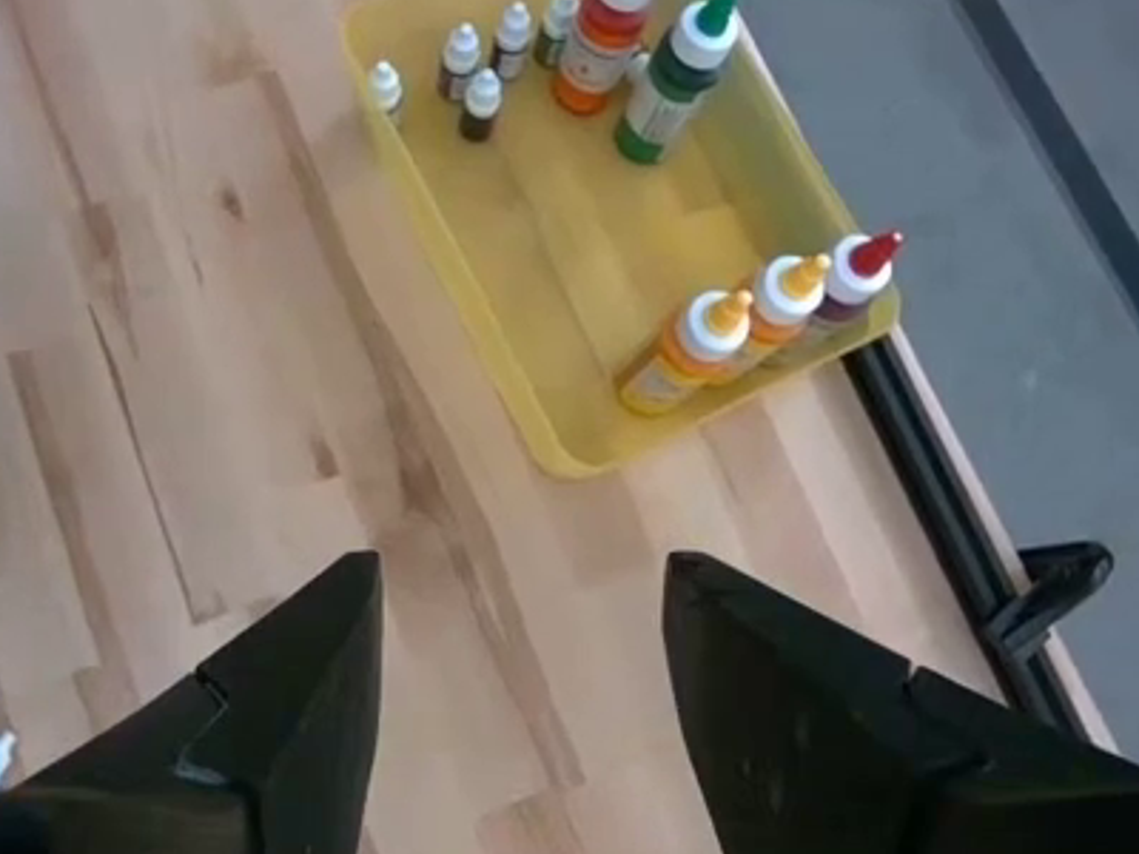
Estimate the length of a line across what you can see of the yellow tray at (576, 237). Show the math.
Physical size: about 20.8 cm
Edge pixels: (432, 263), (776, 91)
Size in the image = sqrt((776 - 432)^2 + (263 - 91)^2) = 385 px
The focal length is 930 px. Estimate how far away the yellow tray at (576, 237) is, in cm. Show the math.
Depth = focal length * physical size / size in the image = 930 * 20.8 / 385 = 50.2 cm
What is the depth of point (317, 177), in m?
0.489
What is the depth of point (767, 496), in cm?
47.5
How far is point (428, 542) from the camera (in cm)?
44.9
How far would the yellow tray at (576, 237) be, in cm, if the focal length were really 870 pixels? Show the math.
Depth = focal length * physical size / size in the image = 870 * 20.8 / 385 = 47.0 cm
